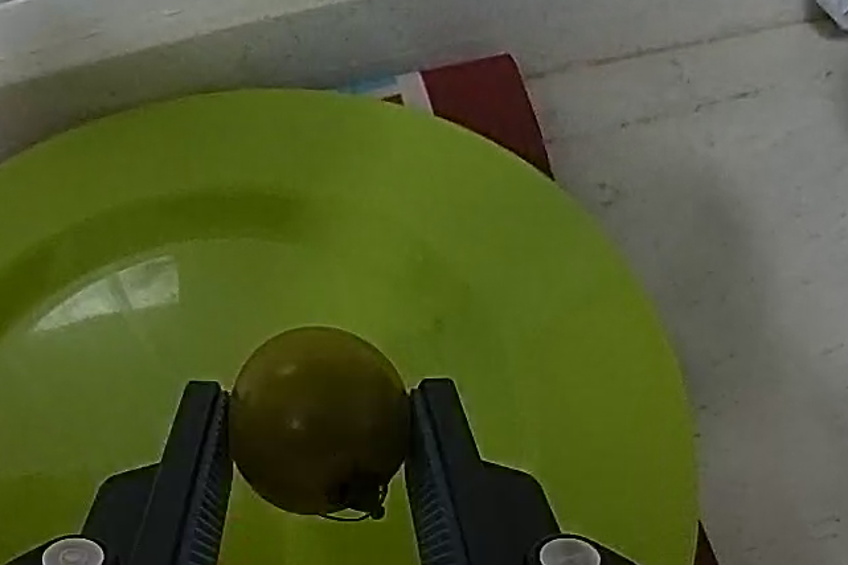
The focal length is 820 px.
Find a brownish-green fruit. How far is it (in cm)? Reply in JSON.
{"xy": [316, 417], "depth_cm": 10.5}
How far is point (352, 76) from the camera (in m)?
0.251
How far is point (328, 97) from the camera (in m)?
0.232
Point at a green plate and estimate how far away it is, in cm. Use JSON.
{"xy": [125, 262], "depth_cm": 21.9}
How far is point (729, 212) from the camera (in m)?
0.210
